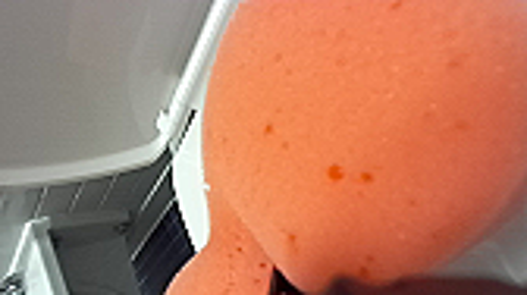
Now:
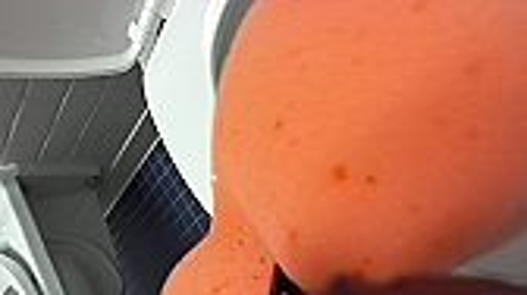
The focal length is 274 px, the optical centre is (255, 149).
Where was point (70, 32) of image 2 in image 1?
[97, 131]
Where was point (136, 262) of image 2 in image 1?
out of view
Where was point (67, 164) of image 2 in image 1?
[97, 213]
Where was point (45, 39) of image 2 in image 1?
[71, 141]
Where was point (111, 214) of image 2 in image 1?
[139, 256]
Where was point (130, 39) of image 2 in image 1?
[158, 130]
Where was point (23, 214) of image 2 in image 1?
[53, 272]
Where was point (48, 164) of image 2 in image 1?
[79, 214]
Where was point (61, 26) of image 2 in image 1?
[87, 127]
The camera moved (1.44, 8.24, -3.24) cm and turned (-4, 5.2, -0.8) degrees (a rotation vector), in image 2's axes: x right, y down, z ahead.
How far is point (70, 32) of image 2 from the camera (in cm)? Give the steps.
Same point in image 1: (97, 131)
Lens distortion: small
With the camera's turn undone = (97, 131) rotated by (4, -5.2, 0.8) degrees = (61, 107)
Shift in y = 107 - 32 = 75 px
Pixels from centre = 107 - 149 = -42 px
Depth = (focal length × move down - pixels from centre × move ahead) / shift = (274 × 8.24 - (-42) × (-3.24)) / 75 = (2257.76 - 136.08) / 75 = 2121.68 / 75 = 28.3 cm
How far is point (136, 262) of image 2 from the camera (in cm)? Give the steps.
Same point in image 1: out of view, so can't triangulate
Estimated depth ≈ 110.5 cm
